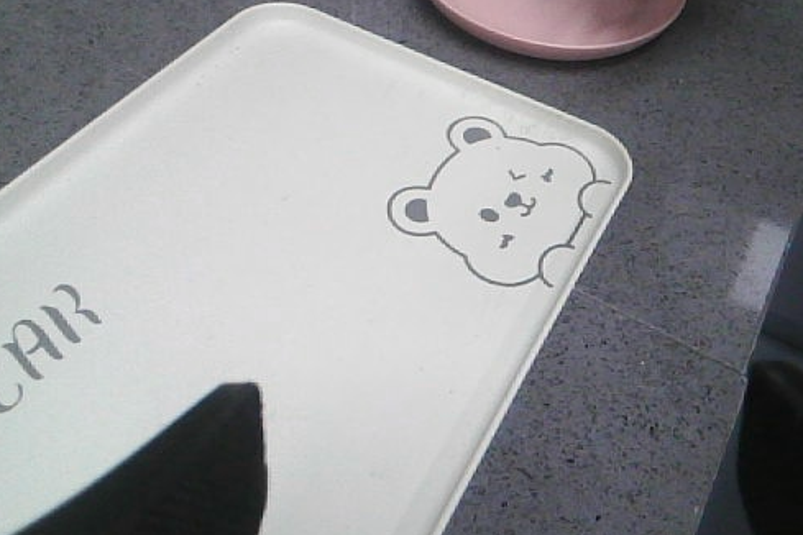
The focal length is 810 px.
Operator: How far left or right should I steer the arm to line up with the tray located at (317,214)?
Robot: left by 89 mm
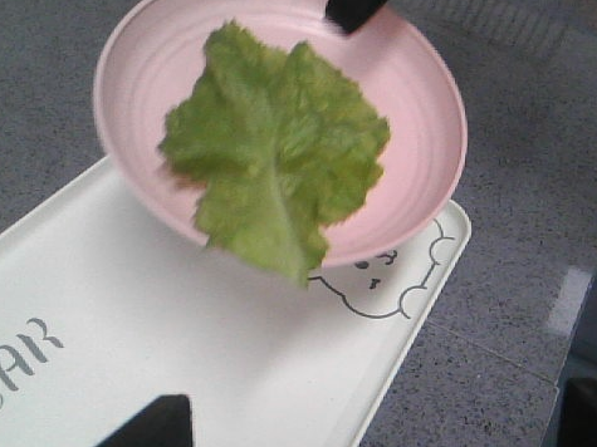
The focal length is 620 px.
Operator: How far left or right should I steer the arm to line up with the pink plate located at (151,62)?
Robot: left by 120 mm
